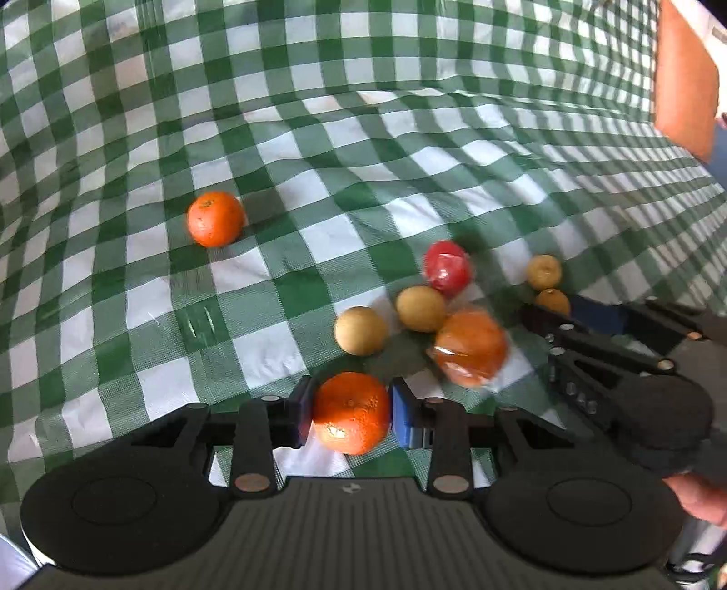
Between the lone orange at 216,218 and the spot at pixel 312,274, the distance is 0.07 metres.
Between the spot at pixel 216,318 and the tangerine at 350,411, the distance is 0.09 metres.
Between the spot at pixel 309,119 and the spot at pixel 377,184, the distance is 0.11 metres.
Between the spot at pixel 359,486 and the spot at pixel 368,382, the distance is 0.08 metres.
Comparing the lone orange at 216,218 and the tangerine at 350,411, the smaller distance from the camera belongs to the tangerine.
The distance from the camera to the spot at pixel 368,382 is 0.14 metres.
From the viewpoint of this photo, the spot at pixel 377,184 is 0.23 metres away.
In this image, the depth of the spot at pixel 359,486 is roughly 0.06 metres.
